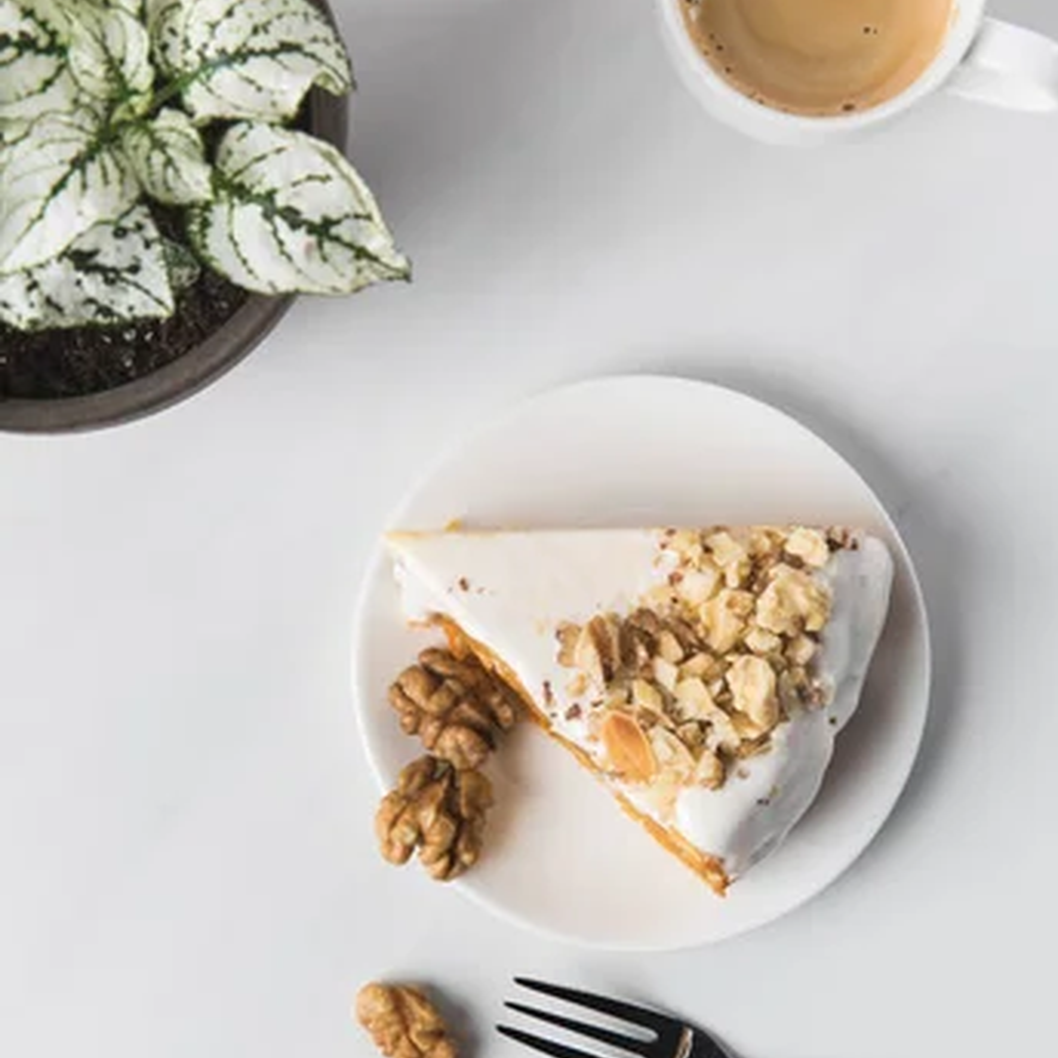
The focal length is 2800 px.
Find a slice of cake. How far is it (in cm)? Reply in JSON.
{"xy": [672, 662], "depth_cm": 69.0}
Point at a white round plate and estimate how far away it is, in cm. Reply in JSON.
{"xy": [533, 773], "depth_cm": 73.1}
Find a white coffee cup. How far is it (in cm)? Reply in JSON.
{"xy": [970, 26], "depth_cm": 69.1}
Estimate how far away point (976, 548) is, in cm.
74.7
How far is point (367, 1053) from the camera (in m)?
0.74
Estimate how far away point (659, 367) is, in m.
0.74
